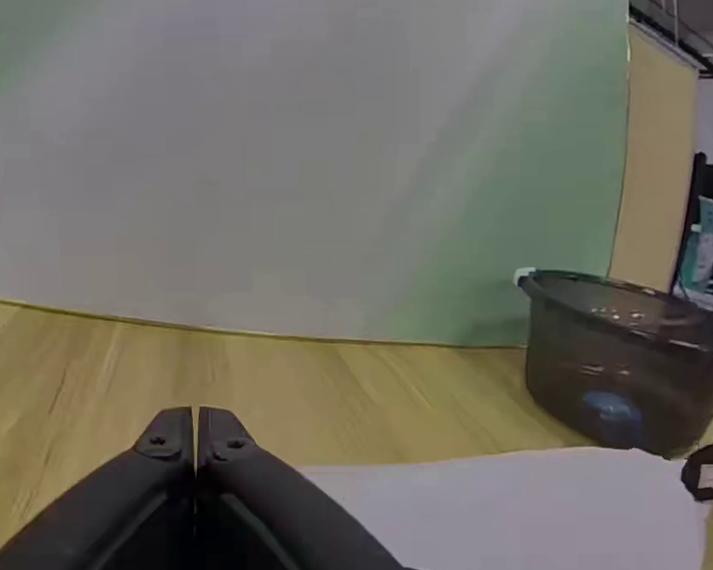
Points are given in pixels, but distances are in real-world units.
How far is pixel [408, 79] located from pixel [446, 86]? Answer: 0.065 m.
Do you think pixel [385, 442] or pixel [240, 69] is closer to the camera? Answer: Pixel [385, 442].
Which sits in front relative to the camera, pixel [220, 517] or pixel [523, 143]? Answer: Pixel [220, 517].
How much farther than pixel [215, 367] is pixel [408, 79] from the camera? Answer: 0.112 m.
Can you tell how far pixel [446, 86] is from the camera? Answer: 0.694 m.
